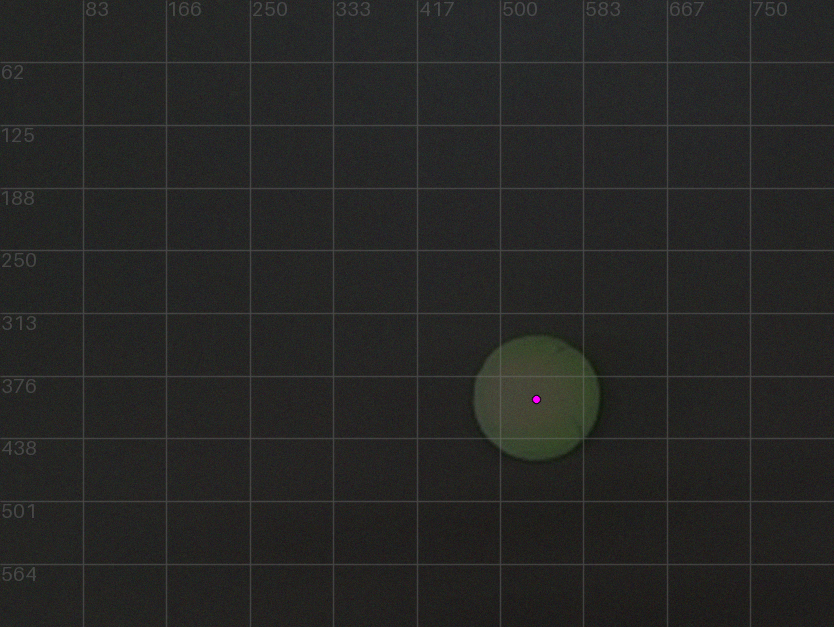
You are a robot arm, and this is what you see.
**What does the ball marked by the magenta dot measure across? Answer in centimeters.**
approximately 6.6 cm

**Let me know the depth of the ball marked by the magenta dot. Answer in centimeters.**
approximately 59.0 cm

